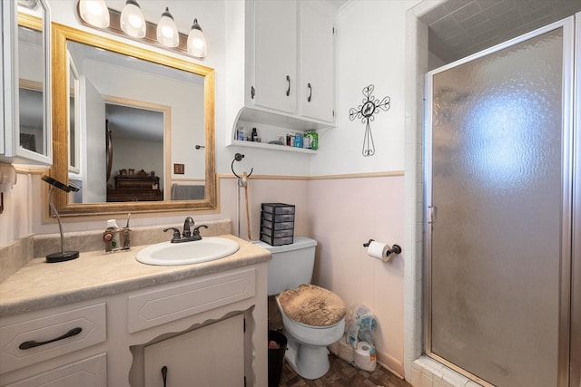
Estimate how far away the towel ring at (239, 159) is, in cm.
169.3
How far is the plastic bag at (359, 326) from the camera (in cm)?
158.3
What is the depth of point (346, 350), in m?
1.560
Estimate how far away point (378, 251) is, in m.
1.452
